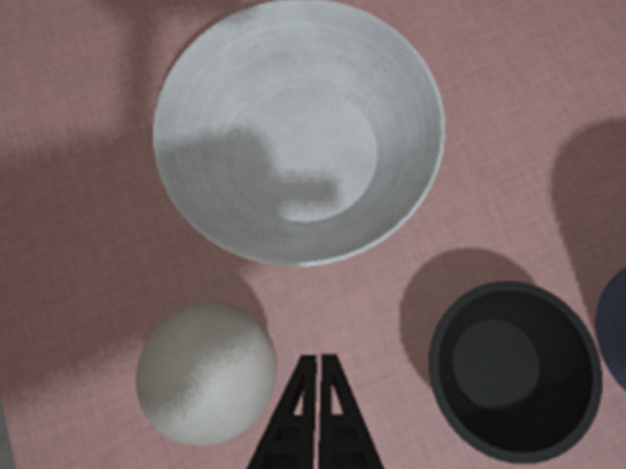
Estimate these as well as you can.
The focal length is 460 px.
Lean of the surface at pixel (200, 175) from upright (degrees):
36 degrees
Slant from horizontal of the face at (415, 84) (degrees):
55 degrees
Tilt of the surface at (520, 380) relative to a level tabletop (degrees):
0 degrees
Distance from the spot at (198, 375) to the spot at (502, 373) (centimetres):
16.1 centimeters
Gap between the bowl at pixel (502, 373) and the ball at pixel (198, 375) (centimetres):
7.5 centimeters
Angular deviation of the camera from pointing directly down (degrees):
12 degrees
